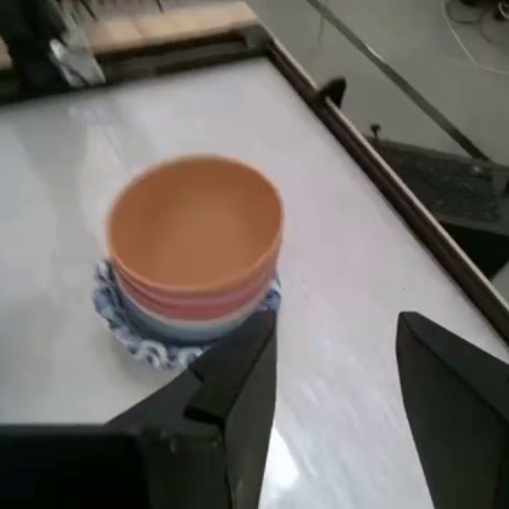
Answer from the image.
The orange bowl at 195,221 is roughly 14.5 cm across.
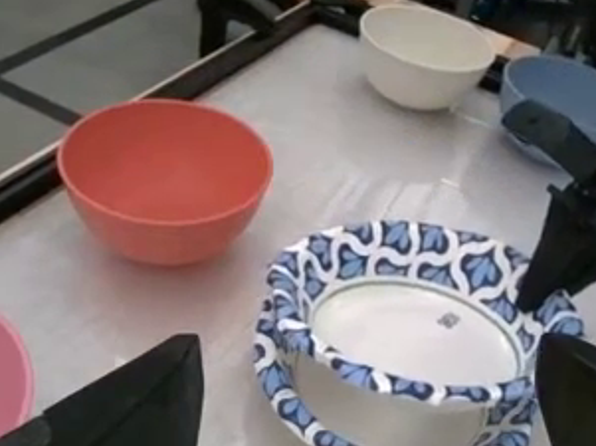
The red bowl at 167,165 is roughly 14.3 cm across.
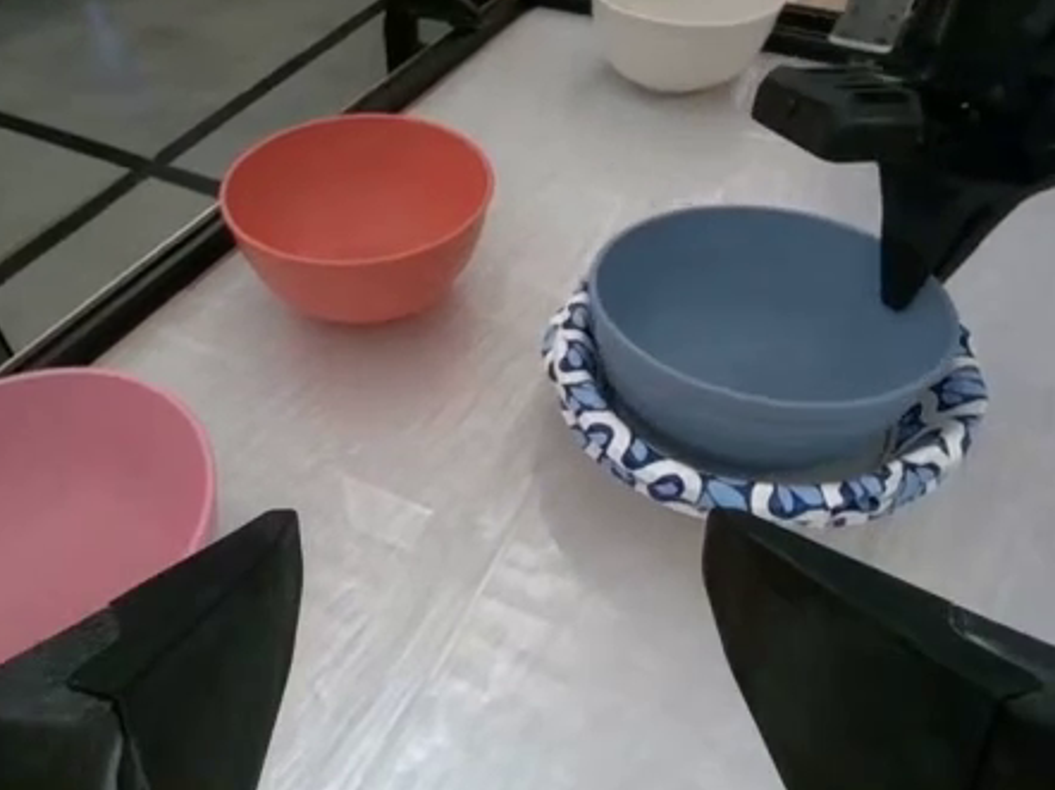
The blue bowl at 767,366 is roughly 14.7 cm across.
